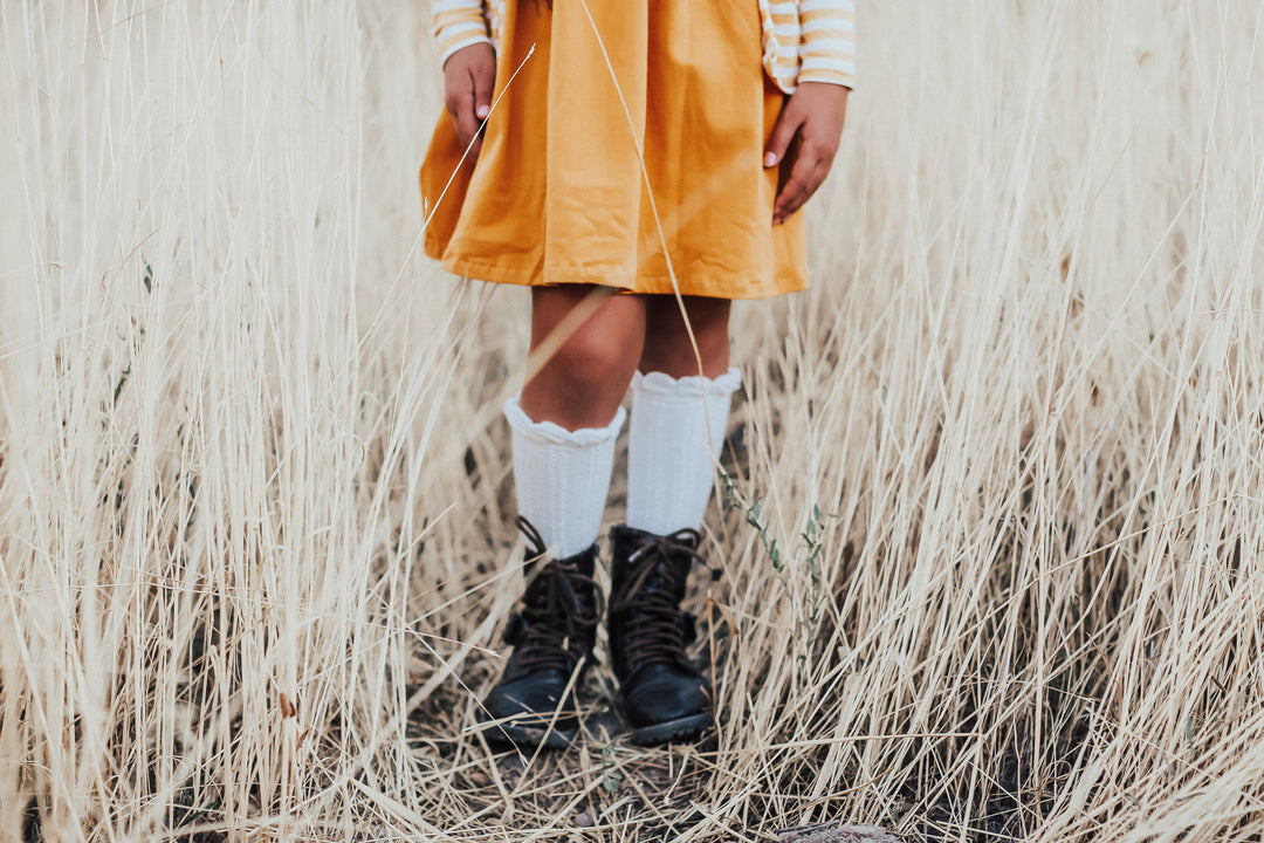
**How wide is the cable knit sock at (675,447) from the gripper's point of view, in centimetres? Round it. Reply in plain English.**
The true width of the cable knit sock at (675,447) is 9 centimetres.

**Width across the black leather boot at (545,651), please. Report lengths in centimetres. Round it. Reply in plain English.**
From the image, the width of the black leather boot at (545,651) is estimated at 8 centimetres.

